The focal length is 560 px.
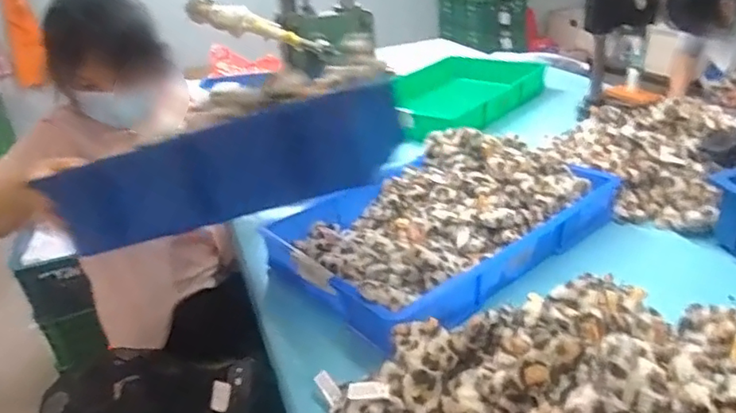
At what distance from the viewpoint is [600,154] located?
46.08 inches

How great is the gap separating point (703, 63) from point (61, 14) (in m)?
2.245

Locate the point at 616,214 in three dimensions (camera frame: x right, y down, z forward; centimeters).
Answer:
(46.4, 1.4, 103.9)

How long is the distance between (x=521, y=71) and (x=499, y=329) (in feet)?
4.137

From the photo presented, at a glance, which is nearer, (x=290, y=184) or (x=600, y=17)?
(x=290, y=184)

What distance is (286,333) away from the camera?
88.6cm

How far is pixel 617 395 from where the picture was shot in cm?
43.3

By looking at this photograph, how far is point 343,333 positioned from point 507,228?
0.333m

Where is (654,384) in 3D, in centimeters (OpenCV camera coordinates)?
(23.6, 14.6, 45.8)

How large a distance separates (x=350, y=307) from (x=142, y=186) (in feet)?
1.148

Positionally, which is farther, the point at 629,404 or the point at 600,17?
the point at 600,17

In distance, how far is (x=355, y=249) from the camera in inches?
35.78

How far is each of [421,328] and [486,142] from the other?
53.3 cm

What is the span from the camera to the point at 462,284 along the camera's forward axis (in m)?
0.796

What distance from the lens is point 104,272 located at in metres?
1.102

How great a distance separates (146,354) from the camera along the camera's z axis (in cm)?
91.5

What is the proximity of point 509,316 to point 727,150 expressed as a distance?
25.21 inches

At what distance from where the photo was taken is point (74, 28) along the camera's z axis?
0.858 m

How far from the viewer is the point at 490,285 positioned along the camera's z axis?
841 millimetres

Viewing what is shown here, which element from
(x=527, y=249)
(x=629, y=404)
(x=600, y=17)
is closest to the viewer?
(x=629, y=404)

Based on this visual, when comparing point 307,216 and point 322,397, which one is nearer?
point 322,397

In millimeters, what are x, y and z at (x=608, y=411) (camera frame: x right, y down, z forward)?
(186, 158, 431)

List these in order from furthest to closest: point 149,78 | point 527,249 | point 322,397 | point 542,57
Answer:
point 542,57, point 149,78, point 527,249, point 322,397
